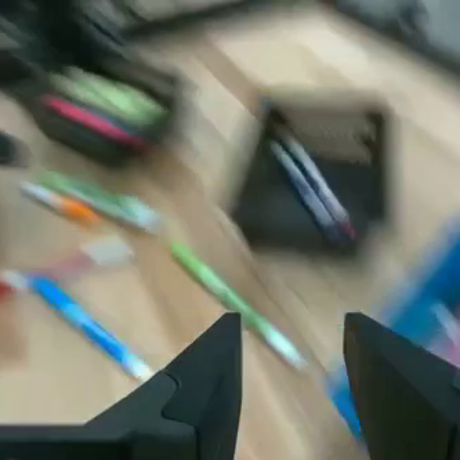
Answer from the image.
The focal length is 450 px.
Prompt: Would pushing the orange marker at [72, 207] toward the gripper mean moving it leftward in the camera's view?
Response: no

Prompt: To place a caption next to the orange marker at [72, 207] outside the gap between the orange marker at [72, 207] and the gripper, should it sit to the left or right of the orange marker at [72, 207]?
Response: left

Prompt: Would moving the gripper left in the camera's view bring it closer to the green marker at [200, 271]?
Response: yes

